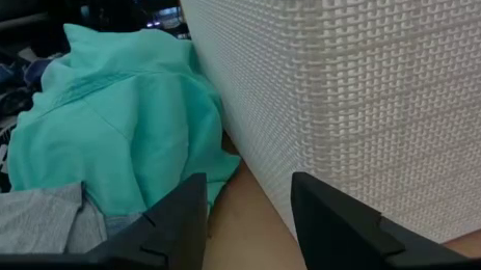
> The small grey garment near (42, 220) is on the left or the right of the end effector?
a) left
b) right
a)
> After a 60 mm push forward along its pointing axis, is the end effector still shy of the small grey garment near (42, 220)?
a) No
b) Yes
b)
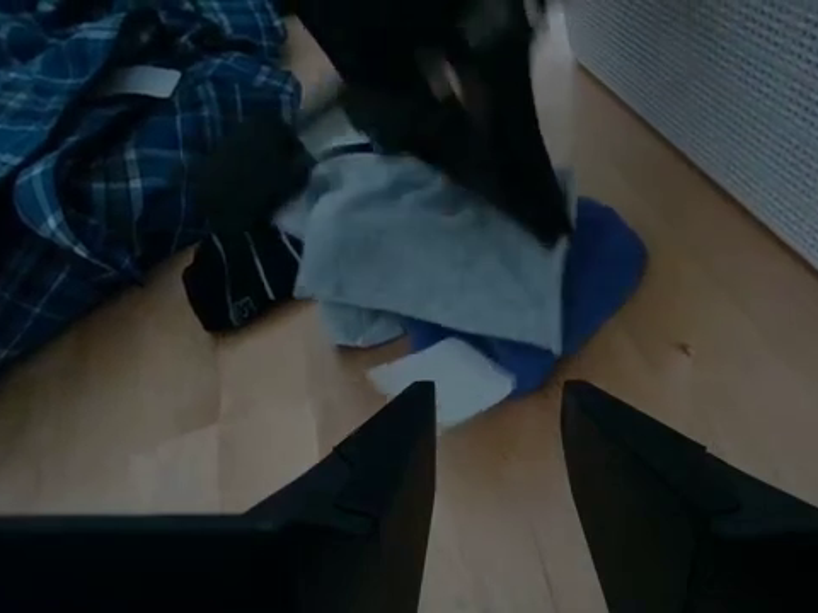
> The shirt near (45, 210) is on the left or the right of the end effector?
a) right
b) left
b)
> After a 60 mm push forward along its pointing axis, is the end effector still shy of the shirt?
a) No
b) Yes
b)
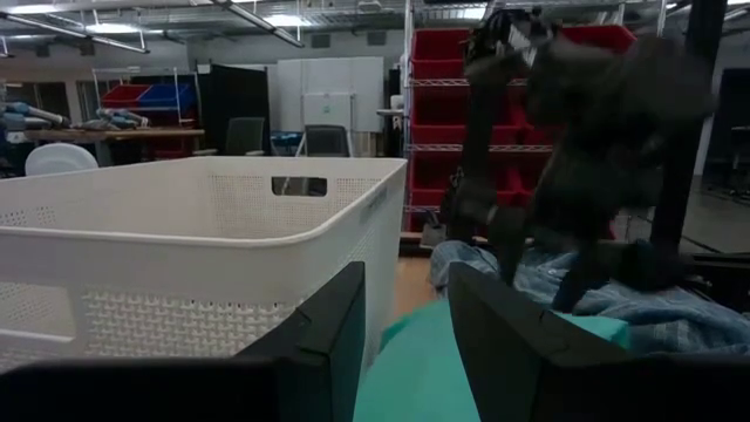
> The small grey garment near (681, 324) is on the left or the right of the end effector?
a) left
b) right
b)
> After a 68 mm push forward along its pointing axis, is the end effector still shy of the small grey garment near (681, 324)?
a) No
b) Yes
b)
